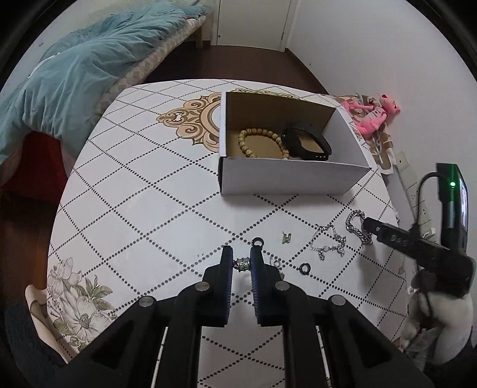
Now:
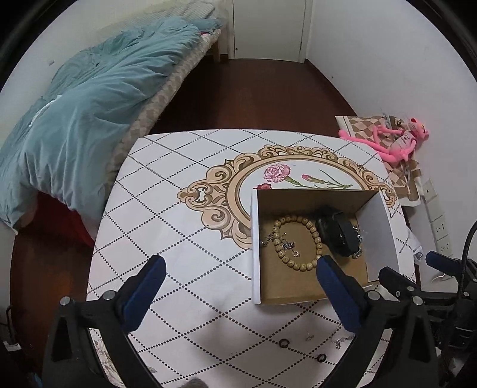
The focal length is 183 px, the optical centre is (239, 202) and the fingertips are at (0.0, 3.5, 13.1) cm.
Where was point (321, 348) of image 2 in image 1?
[302, 256]
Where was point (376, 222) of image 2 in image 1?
[340, 135]
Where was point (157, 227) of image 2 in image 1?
[135, 141]
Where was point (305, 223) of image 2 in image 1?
[270, 135]
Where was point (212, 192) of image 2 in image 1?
[188, 115]
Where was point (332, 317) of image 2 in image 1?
[309, 220]
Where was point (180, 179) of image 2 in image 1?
[160, 109]
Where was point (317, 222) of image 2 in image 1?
[282, 135]
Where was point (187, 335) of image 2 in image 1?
[149, 235]
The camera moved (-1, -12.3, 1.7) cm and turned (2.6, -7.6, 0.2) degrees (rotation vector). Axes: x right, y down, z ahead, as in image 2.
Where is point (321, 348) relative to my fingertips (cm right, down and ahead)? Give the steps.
Match in image 1: (302, 256)
Lens distortion: too large to triangulate
Depth by eye ≈ 16.7 cm
Right of the camera ≈ 10.8 cm
Down from the camera ≈ 19.3 cm
From the fingertips = (right, down, depth) - fingertips = (10.8, 19.3, 16.7) - (0.0, 3.5, 13.1) = (10.8, 15.8, 3.6) cm
Between the fingers? no
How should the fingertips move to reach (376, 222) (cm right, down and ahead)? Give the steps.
Match in image 1: (340, 135)
Lens distortion: too large to triangulate
Depth by eye ≈ 20.3 cm
Right of the camera ≈ 19.0 cm
Down from the camera ≈ 2.7 cm
From the fingertips = (right, down, depth) - fingertips = (19.0, 2.7, 20.3) - (0.0, 3.5, 13.1) = (19.0, -0.8, 7.2) cm
Between the fingers? no
